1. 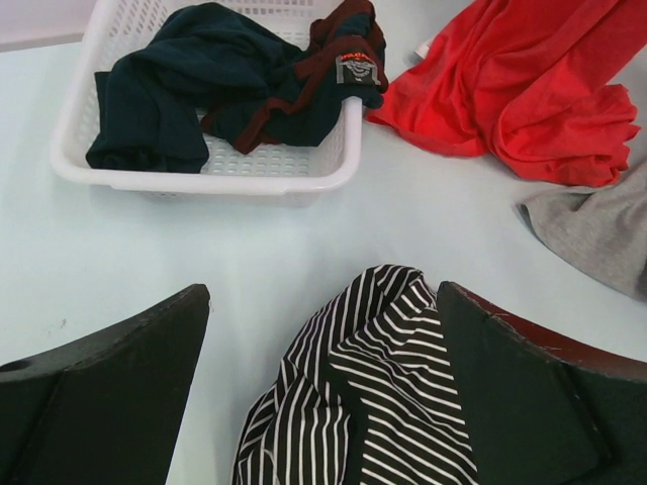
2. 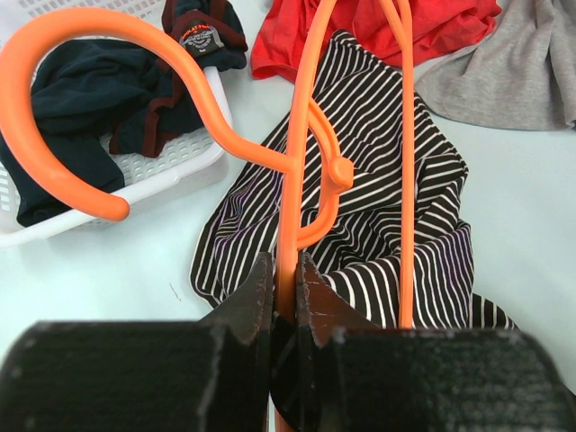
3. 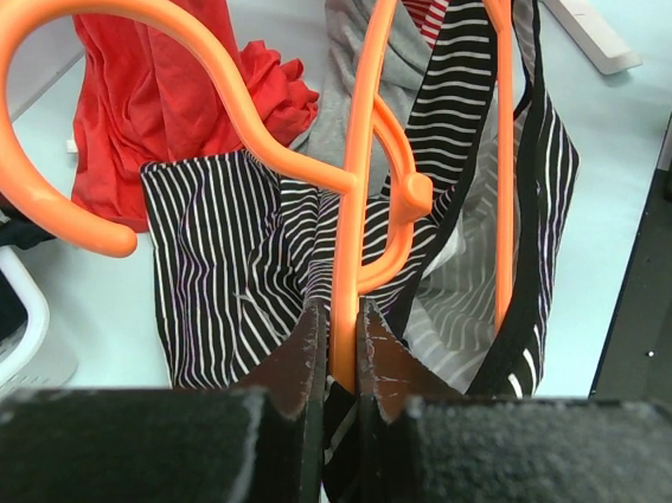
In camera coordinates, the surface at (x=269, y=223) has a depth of 42.4 centimetres.
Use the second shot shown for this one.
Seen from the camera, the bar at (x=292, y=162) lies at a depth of 13.1 centimetres.
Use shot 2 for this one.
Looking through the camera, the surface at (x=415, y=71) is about 41.0 centimetres away.
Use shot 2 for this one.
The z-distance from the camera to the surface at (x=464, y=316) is 26.1 centimetres.
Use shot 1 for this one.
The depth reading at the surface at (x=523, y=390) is 8.6 centimetres.
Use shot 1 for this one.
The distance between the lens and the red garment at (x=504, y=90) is 44.6 centimetres.
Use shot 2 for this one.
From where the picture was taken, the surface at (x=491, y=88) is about 37.7 centimetres away.
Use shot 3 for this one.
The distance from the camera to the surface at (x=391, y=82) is 47.9 centimetres.
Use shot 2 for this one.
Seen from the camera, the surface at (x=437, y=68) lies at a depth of 39.5 centimetres.
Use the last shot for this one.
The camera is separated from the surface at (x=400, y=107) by 48.6 centimetres.
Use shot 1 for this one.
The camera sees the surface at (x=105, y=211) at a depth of 41.7 centimetres.
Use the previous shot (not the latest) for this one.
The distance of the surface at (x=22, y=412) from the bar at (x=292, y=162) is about 11.0 centimetres.
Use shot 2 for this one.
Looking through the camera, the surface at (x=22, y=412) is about 3.0 centimetres away.
